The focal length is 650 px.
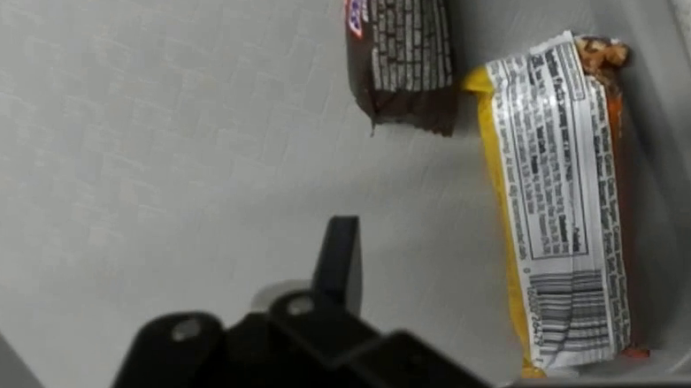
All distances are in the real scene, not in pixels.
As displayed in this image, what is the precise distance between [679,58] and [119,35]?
0.18 meters

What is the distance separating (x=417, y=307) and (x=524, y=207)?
70 mm

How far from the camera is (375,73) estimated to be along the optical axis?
188 millimetres

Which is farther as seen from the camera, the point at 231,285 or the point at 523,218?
the point at 231,285

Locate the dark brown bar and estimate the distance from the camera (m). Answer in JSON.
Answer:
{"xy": [402, 14], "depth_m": 0.176}

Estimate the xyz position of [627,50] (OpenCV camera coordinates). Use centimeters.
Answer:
(8.7, -4.4, 18.9)

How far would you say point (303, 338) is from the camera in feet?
0.34

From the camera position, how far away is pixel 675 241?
0.719 feet

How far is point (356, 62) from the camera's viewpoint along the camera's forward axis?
0.19 meters

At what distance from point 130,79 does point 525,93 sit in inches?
5.32

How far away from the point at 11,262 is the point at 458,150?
184 millimetres

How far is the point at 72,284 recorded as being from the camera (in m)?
0.27

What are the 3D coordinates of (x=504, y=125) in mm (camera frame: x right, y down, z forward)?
(48, -20, 190)

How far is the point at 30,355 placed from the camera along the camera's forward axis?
0.960ft

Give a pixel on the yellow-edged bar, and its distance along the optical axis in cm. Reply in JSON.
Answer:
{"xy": [558, 209], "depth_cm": 19.5}

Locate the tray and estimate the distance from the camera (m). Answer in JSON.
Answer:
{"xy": [176, 121], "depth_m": 0.235}

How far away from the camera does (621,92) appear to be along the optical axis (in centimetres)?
20.2

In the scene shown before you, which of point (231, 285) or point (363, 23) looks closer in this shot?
point (363, 23)

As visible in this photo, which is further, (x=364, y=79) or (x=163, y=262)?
(x=163, y=262)

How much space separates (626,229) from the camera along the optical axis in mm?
208
